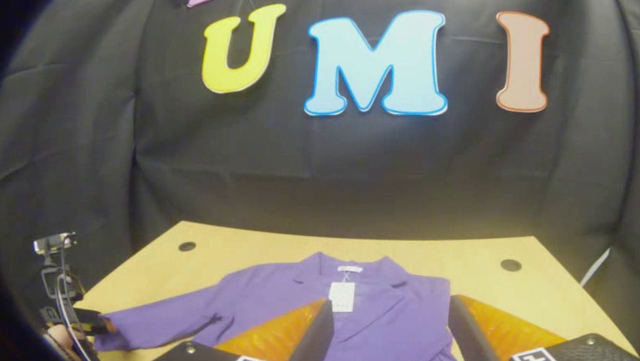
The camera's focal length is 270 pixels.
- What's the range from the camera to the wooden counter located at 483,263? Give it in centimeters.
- 51.7 cm.
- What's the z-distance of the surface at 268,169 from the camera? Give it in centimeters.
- 76.1 cm.
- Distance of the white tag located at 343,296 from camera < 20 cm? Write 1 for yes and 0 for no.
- 0
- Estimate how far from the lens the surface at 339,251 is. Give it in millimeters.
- 653 mm.
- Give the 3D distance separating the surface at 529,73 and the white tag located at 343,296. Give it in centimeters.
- 74.7 cm.
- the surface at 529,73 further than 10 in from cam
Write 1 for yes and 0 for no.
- 1
